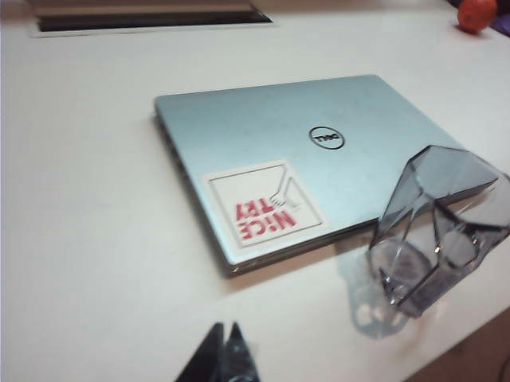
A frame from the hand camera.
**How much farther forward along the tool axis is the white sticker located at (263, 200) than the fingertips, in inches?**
About 8.2 in.

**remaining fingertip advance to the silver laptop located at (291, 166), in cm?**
25.8 cm forward.

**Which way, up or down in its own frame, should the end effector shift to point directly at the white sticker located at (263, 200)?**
Down.

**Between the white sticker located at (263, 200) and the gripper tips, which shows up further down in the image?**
The gripper tips.

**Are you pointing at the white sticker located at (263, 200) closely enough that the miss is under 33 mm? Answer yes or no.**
No.

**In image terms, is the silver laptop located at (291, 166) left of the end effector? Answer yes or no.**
No.

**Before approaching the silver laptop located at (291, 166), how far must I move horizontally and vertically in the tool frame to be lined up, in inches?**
1.4 in right, then 2.8 in down.

